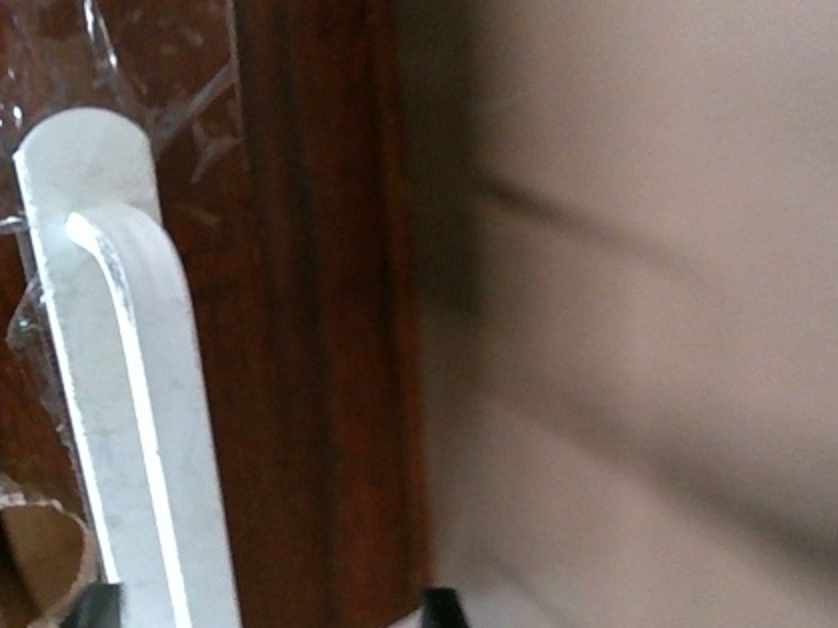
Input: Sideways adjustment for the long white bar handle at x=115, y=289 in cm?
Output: 3.3 centimetres to the left
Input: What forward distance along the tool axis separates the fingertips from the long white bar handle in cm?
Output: around 2.0 centimetres
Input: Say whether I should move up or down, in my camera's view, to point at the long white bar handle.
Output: up
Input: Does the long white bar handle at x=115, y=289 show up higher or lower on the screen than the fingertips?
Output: higher
